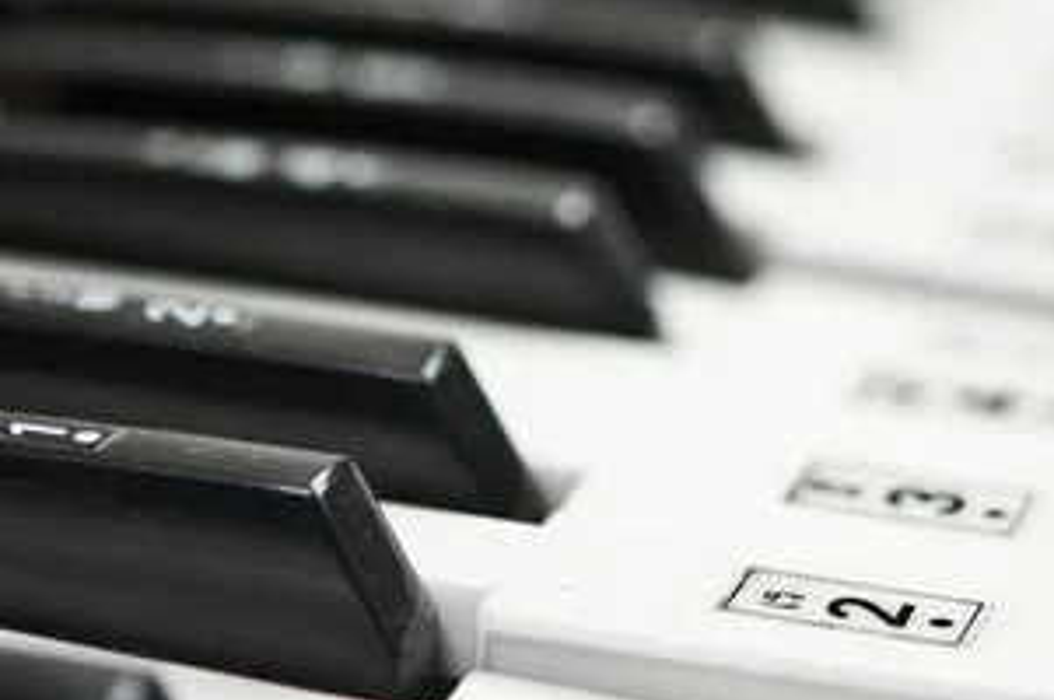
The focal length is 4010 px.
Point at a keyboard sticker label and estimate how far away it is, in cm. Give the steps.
Location: (856, 607)
Endpoints: (730, 593), (975, 624)
Apparent span = sqrt((975 - 730)^2 + (624 - 593)^2) = 247 px
Real span: about 1.8 cm
Depth = focal length * real span / apparent span = 4010 * 1.8 / 247 = 29.2 cm
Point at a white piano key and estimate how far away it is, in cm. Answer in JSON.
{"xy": [817, 638], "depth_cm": 29.1}
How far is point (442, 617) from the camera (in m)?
0.30
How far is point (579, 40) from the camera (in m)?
0.41
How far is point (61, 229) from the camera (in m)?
0.37
